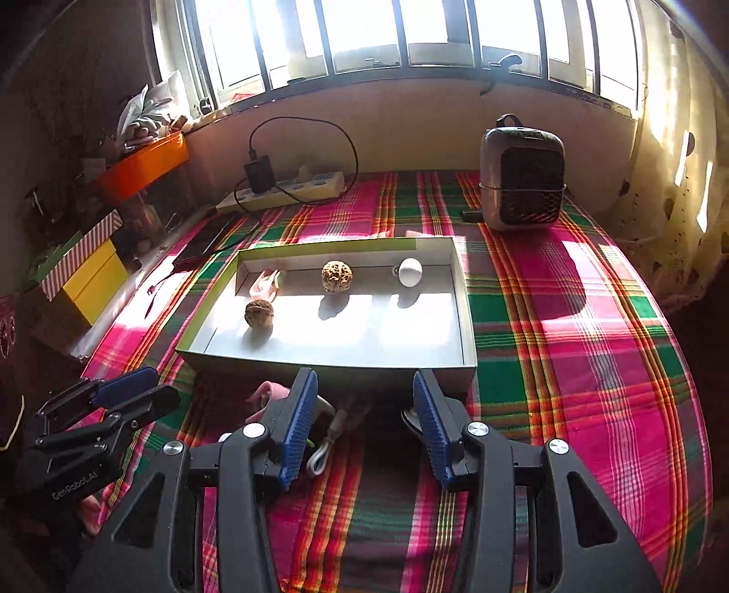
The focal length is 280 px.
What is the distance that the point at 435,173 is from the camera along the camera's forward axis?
1.616 feet

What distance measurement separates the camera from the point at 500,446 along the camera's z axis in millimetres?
67

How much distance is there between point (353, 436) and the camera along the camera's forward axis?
0.176 m

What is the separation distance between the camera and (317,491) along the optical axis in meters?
0.151

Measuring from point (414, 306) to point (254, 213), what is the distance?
37.8cm

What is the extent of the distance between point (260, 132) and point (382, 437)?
0.602 meters

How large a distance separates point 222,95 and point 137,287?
524 mm

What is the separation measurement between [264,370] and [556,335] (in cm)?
24.3

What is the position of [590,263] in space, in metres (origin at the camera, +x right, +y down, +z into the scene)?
(0.281, -0.052, 0.259)

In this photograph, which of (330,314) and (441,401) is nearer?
(441,401)

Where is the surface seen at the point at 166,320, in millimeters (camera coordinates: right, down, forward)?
(-253, 18, 298)

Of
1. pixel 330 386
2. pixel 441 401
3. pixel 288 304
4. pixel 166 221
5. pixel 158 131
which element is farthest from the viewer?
pixel 166 221

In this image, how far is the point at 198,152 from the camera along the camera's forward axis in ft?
1.703

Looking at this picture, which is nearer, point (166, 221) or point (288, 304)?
point (288, 304)

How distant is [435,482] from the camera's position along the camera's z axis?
0.145m

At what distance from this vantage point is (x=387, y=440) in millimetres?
171

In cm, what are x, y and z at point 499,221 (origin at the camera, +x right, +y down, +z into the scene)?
(16.7, -10.3, 30.2)

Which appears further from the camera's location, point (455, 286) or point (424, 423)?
point (455, 286)

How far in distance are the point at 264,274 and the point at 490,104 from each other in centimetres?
49.9

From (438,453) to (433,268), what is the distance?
8.98 inches

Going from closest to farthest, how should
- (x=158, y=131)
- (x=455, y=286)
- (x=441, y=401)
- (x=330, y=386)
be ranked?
1. (x=441, y=401)
2. (x=330, y=386)
3. (x=455, y=286)
4. (x=158, y=131)

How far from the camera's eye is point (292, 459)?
74mm

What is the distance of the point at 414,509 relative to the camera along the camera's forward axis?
5.31 inches
